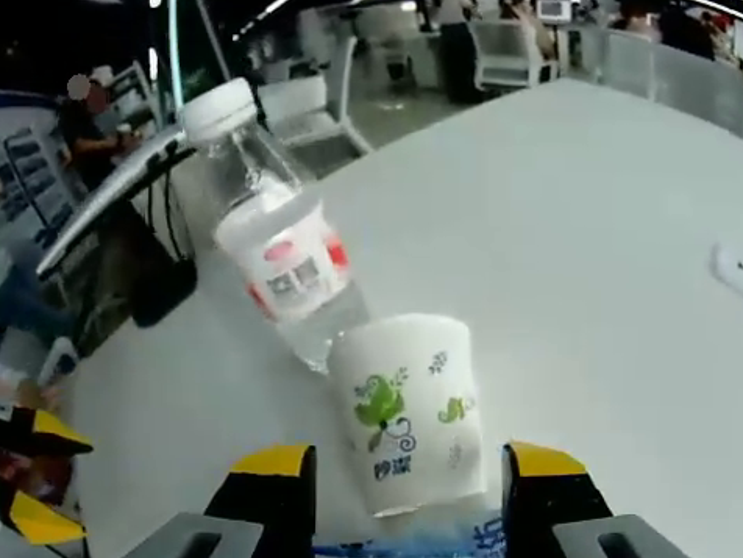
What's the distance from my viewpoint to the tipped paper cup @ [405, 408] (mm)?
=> 123 mm.
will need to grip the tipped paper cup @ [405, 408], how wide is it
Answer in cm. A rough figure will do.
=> 6 cm.
